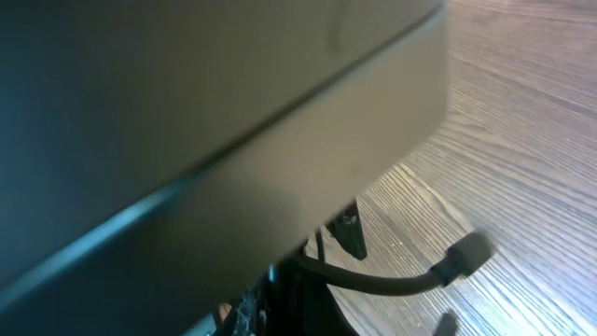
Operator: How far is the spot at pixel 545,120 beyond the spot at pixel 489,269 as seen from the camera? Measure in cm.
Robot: around 6.0cm
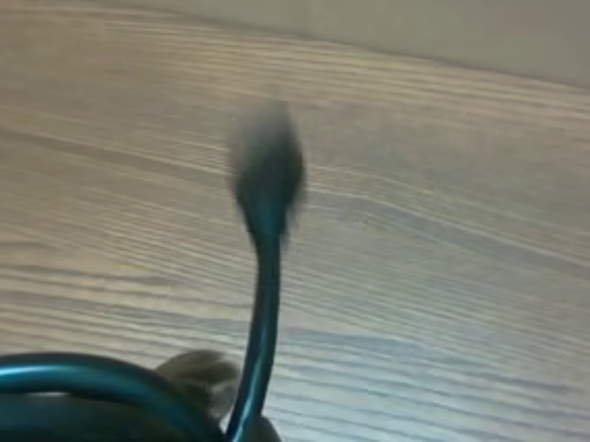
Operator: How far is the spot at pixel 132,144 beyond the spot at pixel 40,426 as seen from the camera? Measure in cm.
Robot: around 43.7cm
